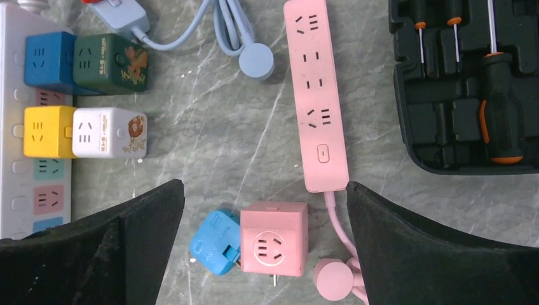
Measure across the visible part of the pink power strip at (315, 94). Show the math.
Actual size ≈ 4.3 cm
Opposite edges: (294, 97), (337, 92)
Apparent size = sqrt((337 - 294)^2 + (97 - 92)^2) = 43 px
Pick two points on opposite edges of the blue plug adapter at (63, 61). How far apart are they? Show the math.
Actual size ≈ 7.5 cm
Opposite edges: (63, 32), (63, 93)
Apparent size = 93 - 32 = 61 px
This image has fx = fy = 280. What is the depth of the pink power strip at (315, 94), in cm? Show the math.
Depth = focal length * actual size / apparent size = 280 * 4.3 / 43 = 28.0 cm
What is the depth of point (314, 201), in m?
0.305
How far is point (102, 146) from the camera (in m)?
0.296
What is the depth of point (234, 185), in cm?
32.6
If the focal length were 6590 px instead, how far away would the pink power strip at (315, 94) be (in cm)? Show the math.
Depth = focal length * actual size / apparent size = 6590 * 4.3 / 43 = 659.0 cm
